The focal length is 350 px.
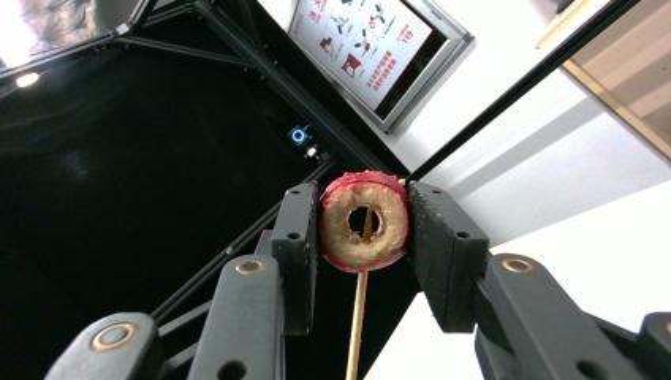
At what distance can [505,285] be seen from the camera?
0.061m

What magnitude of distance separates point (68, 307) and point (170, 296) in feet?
0.941

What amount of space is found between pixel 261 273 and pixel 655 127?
5.103ft

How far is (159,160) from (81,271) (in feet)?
1.498

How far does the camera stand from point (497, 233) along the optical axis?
1.655m

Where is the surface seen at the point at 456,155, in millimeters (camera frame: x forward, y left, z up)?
(1591, -564, 156)

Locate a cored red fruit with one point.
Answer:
(364, 222)

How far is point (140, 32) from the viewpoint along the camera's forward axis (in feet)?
4.531

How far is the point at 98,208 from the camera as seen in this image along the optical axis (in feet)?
3.899

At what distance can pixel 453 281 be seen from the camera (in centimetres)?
7.5

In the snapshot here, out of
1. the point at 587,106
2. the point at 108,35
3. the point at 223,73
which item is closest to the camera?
the point at 587,106

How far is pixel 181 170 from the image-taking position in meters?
1.342

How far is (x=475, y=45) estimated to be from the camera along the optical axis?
51.01 inches

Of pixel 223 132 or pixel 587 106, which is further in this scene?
pixel 223 132

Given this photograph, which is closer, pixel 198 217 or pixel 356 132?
pixel 198 217

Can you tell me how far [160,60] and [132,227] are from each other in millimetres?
718

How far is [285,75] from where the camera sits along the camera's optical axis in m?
1.546

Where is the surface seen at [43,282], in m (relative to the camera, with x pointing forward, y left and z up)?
(1.062, 0.906, -0.289)
